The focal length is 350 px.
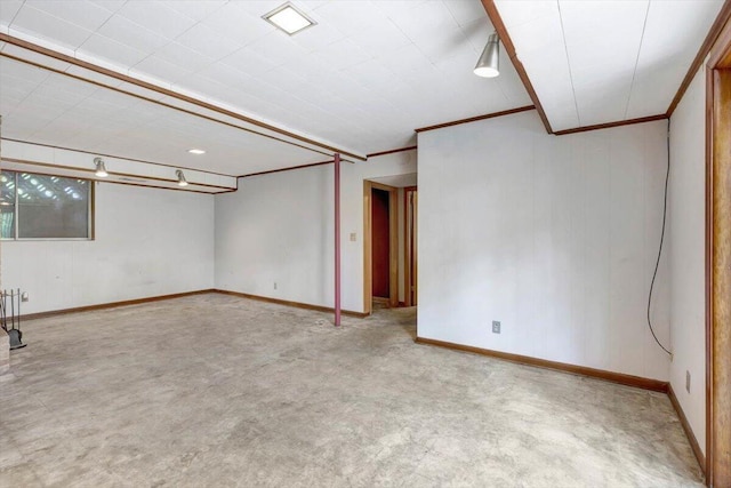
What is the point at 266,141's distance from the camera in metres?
4.56

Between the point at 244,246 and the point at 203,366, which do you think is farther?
the point at 244,246

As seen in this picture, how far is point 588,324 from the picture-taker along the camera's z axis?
324 centimetres

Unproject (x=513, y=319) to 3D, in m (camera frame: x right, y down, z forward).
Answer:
(1.52, 0.77, 3.60)

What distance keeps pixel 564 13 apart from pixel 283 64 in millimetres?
1823

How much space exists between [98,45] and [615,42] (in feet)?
10.2

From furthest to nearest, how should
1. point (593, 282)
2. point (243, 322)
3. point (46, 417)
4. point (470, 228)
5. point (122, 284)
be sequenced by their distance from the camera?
point (122, 284) > point (243, 322) > point (470, 228) > point (593, 282) > point (46, 417)

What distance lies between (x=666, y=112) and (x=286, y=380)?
393 cm

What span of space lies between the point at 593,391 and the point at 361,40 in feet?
10.7

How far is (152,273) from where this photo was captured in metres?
7.13

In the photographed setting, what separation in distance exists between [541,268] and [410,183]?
2.87m

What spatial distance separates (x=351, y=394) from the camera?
2885 millimetres

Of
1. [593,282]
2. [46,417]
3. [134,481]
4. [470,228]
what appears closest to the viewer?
[134,481]

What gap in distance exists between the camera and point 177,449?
215 cm

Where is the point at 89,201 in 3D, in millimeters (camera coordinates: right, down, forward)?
(-4893, -750, 6234)

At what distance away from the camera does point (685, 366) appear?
7.87ft

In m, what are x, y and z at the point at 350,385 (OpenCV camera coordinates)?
(-0.13, 1.23, 3.06)

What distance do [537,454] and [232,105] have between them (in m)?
3.68

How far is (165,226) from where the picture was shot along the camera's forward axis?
7301mm

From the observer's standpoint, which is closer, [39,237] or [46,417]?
[46,417]

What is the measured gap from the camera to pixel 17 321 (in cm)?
531

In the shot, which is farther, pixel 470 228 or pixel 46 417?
pixel 470 228

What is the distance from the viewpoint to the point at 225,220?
306 inches
